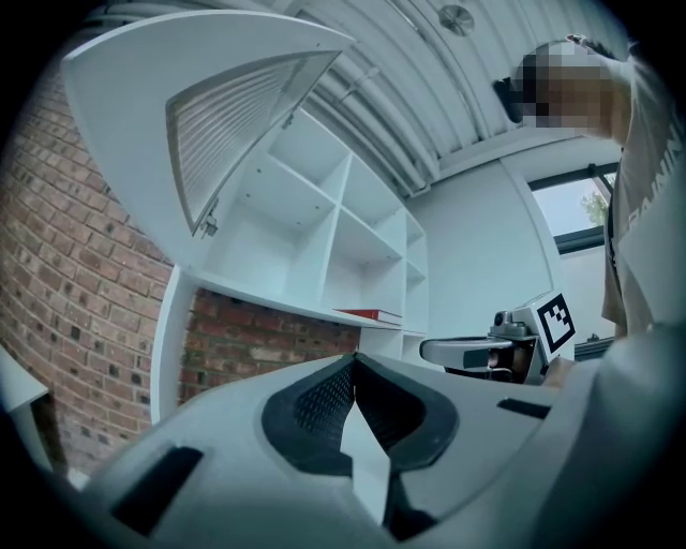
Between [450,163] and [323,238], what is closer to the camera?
[323,238]

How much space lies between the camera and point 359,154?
1.18 metres

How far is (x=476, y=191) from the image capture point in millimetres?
1101

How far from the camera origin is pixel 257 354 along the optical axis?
51.3 cm

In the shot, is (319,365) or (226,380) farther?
(226,380)

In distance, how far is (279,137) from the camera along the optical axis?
1.696ft

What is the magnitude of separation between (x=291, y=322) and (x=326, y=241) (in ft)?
1.25

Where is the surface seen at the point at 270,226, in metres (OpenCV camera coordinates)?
(-0.284, -0.176, 0.554)

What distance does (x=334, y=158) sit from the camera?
0.61 m

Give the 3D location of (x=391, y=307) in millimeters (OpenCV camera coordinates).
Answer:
(191, 143, 681)

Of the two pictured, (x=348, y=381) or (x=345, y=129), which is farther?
(x=345, y=129)

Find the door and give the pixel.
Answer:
(232,117)

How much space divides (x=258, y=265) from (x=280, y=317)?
22.3cm

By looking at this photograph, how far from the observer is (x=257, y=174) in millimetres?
376

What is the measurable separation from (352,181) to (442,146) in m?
1.32

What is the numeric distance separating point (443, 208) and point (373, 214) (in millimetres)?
862

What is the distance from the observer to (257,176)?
38.2 centimetres

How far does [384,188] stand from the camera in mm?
726
